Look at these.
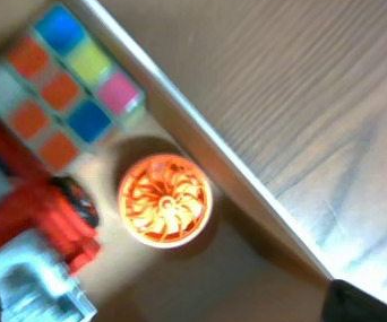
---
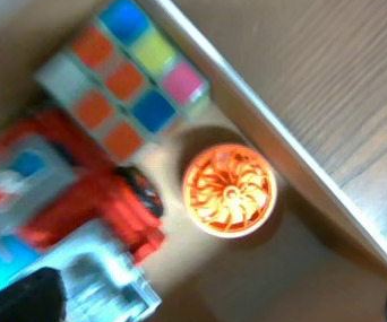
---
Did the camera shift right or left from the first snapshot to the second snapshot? Left
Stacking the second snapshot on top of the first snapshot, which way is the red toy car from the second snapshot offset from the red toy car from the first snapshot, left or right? Right
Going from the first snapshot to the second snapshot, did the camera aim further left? Yes
